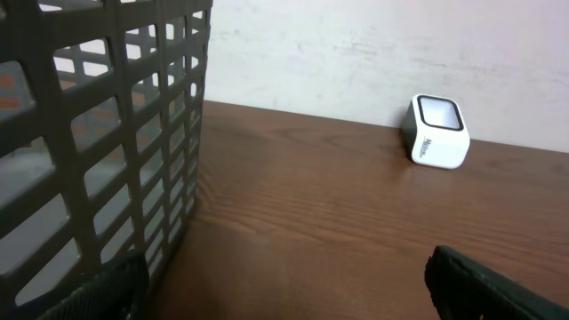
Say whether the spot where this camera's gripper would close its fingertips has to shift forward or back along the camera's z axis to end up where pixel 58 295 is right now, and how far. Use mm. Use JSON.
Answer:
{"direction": "back", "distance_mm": 30}

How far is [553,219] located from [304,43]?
48.6cm

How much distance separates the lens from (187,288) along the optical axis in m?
0.25

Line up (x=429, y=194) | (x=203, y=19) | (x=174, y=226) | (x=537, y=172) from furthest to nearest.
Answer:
(x=537, y=172), (x=429, y=194), (x=174, y=226), (x=203, y=19)

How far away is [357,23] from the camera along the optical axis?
0.53 meters

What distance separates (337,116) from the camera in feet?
2.03

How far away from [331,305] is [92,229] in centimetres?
20.8

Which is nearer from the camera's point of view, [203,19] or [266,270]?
[203,19]

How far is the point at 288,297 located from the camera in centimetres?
25.9

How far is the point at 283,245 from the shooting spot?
1.011ft

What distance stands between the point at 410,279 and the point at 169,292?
0.23 metres

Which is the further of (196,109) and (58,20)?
(196,109)

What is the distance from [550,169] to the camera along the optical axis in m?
0.54

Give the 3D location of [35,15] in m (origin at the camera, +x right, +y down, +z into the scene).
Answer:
(-0.069, -0.040, 0.079)

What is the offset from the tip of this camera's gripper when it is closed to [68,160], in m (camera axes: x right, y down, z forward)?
(-0.077, -0.034, 0.006)

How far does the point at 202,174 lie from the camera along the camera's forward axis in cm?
39.2

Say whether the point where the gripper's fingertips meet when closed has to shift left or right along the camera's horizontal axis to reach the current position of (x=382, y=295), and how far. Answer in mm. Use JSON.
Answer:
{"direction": "right", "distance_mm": 93}

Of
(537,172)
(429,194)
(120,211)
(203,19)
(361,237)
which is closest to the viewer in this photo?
(120,211)

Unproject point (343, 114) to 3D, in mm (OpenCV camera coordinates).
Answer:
(121, -99, 613)

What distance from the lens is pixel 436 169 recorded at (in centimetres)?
48.6

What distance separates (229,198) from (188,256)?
9.5 centimetres

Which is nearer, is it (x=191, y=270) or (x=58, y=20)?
(x=58, y=20)

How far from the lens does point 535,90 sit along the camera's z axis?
55.6 centimetres

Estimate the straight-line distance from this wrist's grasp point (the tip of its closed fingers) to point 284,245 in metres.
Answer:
0.22

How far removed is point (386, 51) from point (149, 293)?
535mm

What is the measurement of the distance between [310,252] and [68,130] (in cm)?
25.5

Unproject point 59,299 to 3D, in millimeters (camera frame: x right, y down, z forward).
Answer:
(-51, 31, 64)
